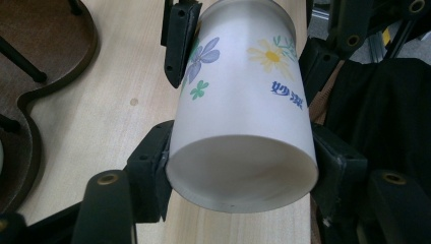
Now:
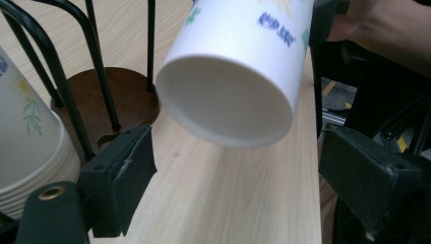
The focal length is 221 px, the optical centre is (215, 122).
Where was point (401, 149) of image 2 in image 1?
[384, 42]
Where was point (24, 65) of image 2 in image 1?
out of view
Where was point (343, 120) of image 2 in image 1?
[328, 16]
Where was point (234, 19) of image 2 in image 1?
moved
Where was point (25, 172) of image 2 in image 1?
out of view
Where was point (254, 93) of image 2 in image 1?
moved
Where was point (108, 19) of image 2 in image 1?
out of view
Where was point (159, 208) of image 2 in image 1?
hidden
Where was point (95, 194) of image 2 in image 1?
on the gripper
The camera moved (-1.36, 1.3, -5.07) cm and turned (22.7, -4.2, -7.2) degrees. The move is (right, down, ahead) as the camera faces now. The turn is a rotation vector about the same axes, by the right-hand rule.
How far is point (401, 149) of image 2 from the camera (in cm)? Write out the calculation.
Same point in image 1: (384, 42)
Lens distortion: small
Corrected for the turn = (384, 42) rotated by (-22.7, 4.2, 7.2) degrees = (406, 153)
Parallax in x = 406 − 401 = 5 px, too small to triangulate
Depth ≈ 128.7 cm
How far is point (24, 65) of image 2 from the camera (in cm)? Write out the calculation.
Same point in image 1: out of view, so can't triangulate
Depth ≈ 26.3 cm
